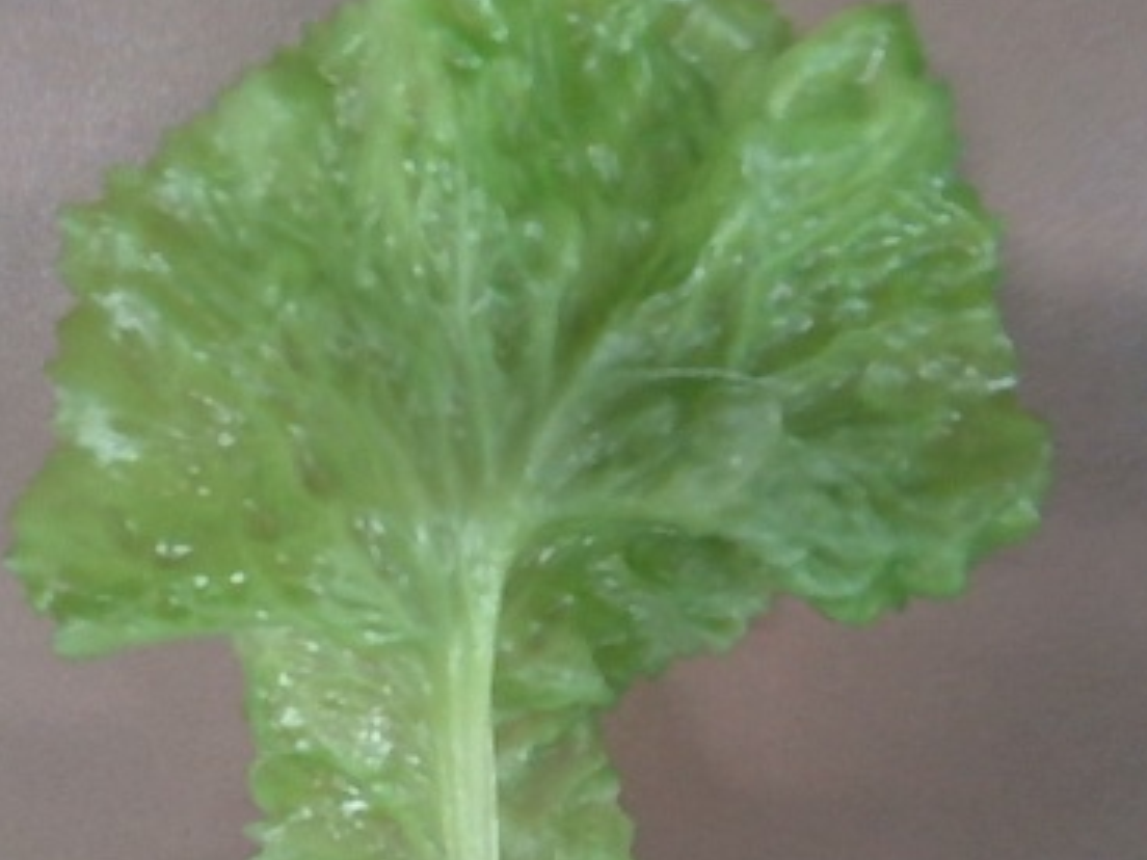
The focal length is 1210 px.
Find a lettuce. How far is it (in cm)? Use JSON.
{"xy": [547, 328], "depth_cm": 13.5}
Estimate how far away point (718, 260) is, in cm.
13.9
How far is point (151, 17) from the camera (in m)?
0.18
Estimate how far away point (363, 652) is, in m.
0.15
